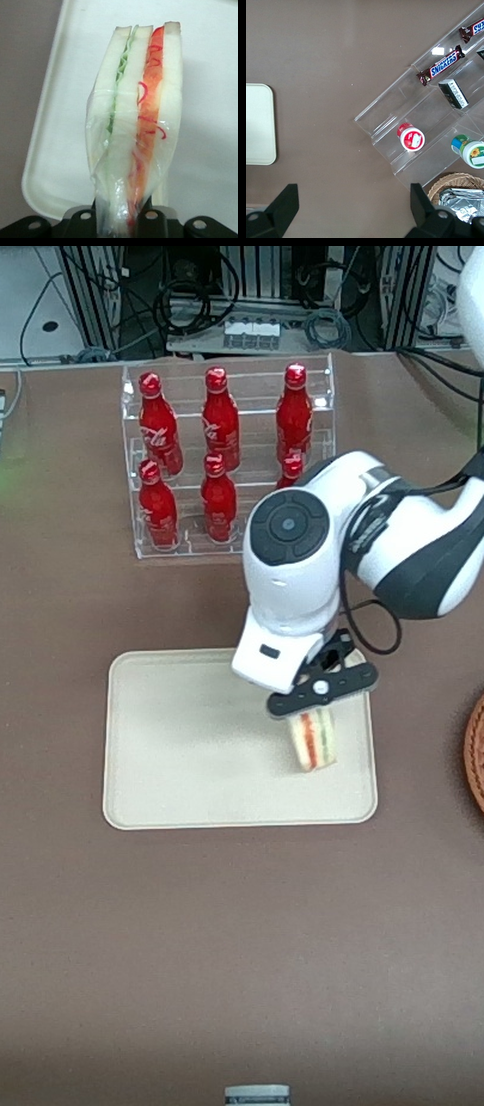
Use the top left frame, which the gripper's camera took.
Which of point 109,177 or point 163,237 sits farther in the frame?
point 109,177

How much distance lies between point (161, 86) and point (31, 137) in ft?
0.65

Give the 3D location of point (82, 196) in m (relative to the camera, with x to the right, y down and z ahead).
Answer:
(-0.039, 0.083, 0.318)

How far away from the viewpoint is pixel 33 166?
316 mm

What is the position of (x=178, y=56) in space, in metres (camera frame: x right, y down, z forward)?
(0.037, -0.038, 0.170)

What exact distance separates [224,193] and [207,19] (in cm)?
17.7

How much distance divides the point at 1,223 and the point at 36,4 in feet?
0.79

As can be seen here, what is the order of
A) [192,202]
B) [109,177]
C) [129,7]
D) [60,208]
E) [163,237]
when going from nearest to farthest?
1. [163,237]
2. [109,177]
3. [129,7]
4. [192,202]
5. [60,208]

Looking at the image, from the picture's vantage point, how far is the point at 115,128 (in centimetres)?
14.3

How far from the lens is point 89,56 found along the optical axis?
28.8cm

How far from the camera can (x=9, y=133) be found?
318mm

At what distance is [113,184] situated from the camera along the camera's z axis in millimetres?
130

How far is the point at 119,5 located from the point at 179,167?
0.17m

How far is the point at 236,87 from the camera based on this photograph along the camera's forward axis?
0.27 meters

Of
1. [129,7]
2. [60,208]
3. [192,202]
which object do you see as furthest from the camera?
[60,208]

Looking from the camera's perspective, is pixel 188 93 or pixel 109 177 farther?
pixel 188 93

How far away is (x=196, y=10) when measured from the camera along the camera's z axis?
263 mm

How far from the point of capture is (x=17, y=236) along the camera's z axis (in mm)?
110

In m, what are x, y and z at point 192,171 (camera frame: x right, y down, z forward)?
(0.076, 0.054, 0.294)

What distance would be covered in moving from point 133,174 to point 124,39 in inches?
3.89

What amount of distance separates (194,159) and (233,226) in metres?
0.09

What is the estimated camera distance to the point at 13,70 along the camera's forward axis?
0.995 ft

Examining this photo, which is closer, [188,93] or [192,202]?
[188,93]
